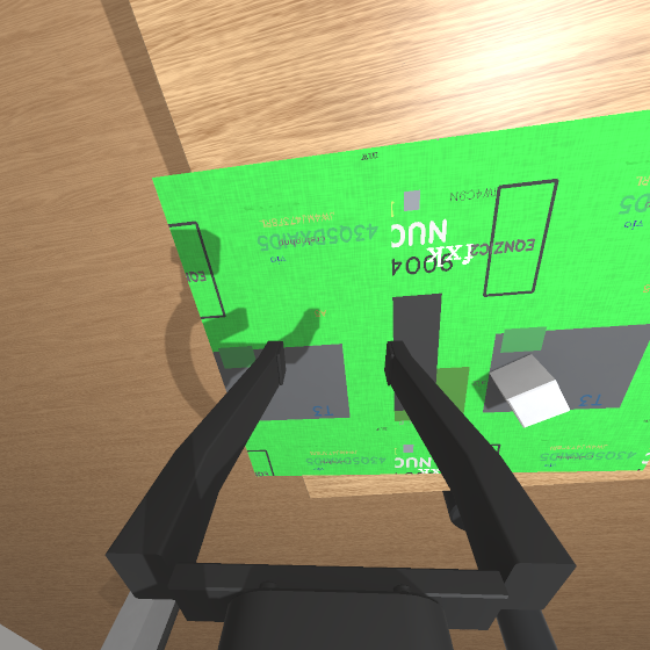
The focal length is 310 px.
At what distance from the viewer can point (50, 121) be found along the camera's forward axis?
96.7 cm

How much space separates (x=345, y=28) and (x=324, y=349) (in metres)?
0.27

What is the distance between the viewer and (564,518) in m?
1.75

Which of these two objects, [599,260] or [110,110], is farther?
[110,110]

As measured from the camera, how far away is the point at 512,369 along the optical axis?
32.8cm

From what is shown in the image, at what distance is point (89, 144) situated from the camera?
39.03 inches

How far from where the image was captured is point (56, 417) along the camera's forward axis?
5.359 ft

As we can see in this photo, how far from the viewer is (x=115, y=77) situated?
901 mm

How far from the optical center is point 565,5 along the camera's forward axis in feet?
0.66

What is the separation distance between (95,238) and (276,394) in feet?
3.85

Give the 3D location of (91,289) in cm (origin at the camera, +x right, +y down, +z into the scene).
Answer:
(-95.1, -14.4, 124.8)

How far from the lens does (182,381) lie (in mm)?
1451

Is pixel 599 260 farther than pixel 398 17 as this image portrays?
Yes

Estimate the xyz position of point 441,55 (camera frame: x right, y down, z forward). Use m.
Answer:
(0.083, -0.192, 0.219)

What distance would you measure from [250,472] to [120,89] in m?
1.77

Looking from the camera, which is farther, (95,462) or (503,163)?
(95,462)

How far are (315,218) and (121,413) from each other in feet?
5.79

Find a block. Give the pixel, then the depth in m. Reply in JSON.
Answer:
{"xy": [529, 390], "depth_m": 0.298}
